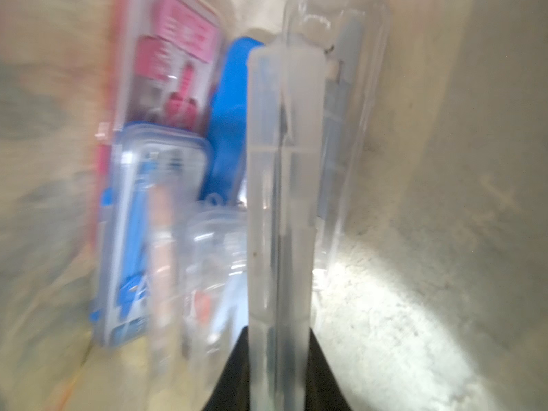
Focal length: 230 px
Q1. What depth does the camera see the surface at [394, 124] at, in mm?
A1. 114 millimeters

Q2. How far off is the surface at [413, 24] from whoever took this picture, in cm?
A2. 10.2 centimeters

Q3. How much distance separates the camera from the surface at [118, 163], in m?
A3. 0.129 meters

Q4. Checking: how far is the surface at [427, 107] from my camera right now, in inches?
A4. 4.1 inches

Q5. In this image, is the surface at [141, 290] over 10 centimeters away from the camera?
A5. yes

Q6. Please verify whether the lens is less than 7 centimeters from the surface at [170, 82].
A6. no

